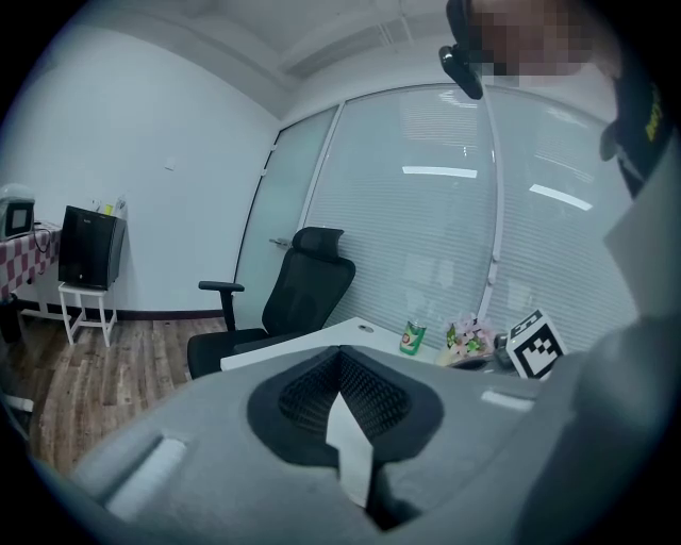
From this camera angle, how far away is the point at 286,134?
4.725ft

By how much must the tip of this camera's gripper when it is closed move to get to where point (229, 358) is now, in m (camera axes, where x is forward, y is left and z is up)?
(0.152, 0.231, -0.126)

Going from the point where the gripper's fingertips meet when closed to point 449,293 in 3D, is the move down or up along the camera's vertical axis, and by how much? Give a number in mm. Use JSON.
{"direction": "down", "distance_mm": 51}

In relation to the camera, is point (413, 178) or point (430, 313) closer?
point (430, 313)

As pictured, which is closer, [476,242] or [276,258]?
[476,242]

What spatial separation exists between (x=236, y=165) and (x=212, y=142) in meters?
0.352

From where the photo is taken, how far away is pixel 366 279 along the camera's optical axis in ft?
2.714

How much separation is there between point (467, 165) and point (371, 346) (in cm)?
93.3

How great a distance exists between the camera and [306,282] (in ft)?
2.716

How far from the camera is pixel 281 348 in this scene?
358mm

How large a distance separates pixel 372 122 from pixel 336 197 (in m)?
0.623

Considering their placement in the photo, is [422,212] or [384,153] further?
[384,153]

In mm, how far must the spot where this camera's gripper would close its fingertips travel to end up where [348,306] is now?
770

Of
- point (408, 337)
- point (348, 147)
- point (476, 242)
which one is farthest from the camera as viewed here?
point (348, 147)

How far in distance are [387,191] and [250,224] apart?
1.437m

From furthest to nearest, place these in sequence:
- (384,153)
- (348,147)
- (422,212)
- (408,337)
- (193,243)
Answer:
(193,243) → (348,147) → (384,153) → (422,212) → (408,337)

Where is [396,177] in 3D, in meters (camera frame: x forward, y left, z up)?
(0.779, -0.305, 0.502)

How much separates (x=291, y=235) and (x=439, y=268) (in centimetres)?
98.8

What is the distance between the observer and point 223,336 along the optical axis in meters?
0.716

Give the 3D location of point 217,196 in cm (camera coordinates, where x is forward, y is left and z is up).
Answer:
(129.0, 122.0, 72.7)

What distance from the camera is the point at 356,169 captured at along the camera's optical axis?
2.990ft

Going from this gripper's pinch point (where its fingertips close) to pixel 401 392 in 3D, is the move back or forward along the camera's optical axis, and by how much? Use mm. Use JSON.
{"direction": "back", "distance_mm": 53}

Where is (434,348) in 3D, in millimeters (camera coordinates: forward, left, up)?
(615, -422, -356)

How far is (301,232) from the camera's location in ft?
2.990

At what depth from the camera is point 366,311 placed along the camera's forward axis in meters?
0.809

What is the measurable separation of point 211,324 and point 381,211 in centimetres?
195.6

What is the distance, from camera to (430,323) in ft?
2.112
